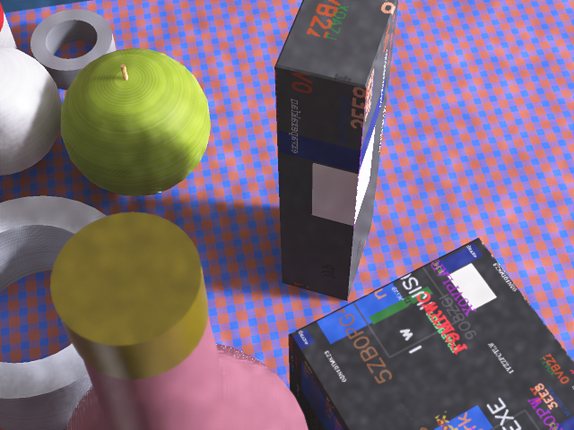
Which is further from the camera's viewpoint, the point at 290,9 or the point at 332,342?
the point at 290,9

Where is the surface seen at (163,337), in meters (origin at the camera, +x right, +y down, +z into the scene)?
(-0.024, 0.024, 0.188)

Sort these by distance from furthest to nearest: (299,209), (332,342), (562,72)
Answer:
(562,72) → (299,209) → (332,342)

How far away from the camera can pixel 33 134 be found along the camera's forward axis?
530 millimetres

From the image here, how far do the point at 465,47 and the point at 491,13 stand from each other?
0.035m

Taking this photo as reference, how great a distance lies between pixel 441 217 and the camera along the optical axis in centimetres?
55.2

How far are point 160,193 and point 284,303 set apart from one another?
10.2 centimetres

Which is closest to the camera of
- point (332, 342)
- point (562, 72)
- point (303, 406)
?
point (332, 342)

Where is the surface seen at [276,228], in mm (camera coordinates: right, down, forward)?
(-6, 8, 549)

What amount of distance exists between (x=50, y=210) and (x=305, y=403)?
21.8 cm

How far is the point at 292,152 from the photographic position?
422 millimetres

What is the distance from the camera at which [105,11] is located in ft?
2.094

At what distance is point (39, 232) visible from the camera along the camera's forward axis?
0.503 metres

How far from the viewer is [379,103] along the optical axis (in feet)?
1.407

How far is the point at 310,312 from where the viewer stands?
20.53 inches

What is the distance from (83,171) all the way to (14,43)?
5.10 inches

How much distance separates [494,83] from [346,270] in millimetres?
182

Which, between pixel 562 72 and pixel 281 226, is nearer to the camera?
pixel 281 226

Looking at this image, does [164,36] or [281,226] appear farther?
[164,36]

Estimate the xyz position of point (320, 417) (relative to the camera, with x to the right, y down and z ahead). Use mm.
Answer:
(11, 67, 324)

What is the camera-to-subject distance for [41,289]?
531 millimetres

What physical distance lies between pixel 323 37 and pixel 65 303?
22.0cm

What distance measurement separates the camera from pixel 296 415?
11.44 inches
